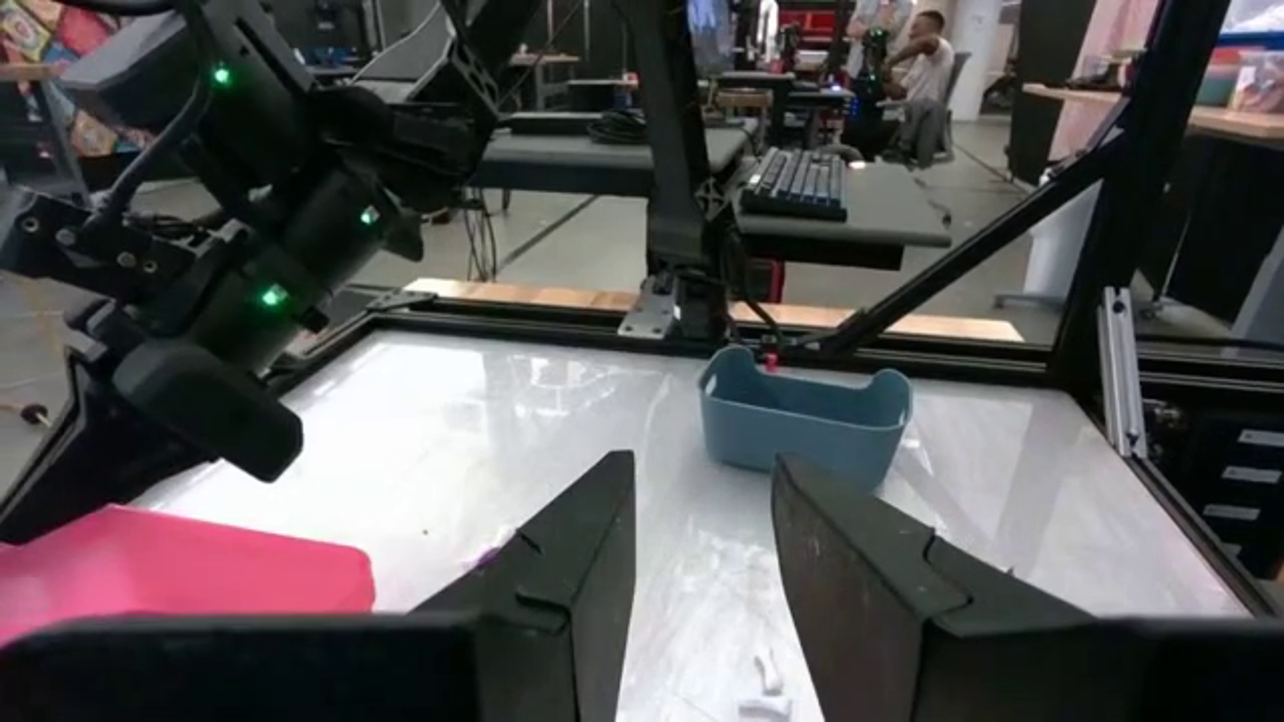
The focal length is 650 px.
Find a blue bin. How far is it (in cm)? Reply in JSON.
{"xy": [773, 414], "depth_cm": 45.8}
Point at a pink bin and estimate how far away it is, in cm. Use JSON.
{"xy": [127, 562], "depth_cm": 35.1}
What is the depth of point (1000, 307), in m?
3.06
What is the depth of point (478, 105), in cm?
35.4
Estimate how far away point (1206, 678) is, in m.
0.04
